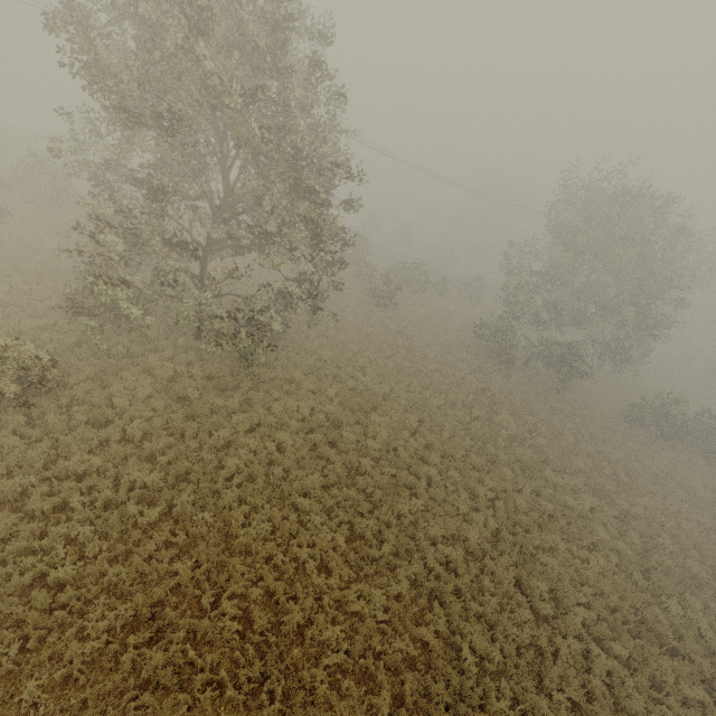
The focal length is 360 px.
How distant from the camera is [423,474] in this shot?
49.8 ft

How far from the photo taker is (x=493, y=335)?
95.7 ft

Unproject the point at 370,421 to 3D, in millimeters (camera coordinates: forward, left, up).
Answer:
(17188, -618, -3035)

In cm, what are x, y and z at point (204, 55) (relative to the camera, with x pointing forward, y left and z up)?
(901, 387, 761)

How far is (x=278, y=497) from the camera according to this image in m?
12.0

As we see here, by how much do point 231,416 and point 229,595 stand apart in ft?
22.0

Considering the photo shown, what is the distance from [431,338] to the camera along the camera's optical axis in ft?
92.2

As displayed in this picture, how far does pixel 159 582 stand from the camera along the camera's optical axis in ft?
29.6

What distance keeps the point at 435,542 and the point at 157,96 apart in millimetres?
16917

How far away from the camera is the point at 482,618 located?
1093 cm

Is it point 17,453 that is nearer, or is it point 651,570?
point 17,453

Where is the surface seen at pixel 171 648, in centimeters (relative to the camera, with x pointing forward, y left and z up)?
(775, 403, -629)

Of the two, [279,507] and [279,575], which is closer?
[279,575]

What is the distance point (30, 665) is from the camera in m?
7.07

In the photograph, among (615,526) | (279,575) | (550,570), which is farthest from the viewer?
(615,526)

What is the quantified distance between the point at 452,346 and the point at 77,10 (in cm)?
2509

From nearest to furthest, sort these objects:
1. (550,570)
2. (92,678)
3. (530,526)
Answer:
(92,678)
(550,570)
(530,526)

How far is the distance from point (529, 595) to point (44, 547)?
14.3 meters

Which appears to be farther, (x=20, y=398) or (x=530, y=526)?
(x=530, y=526)

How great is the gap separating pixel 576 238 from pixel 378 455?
20251mm
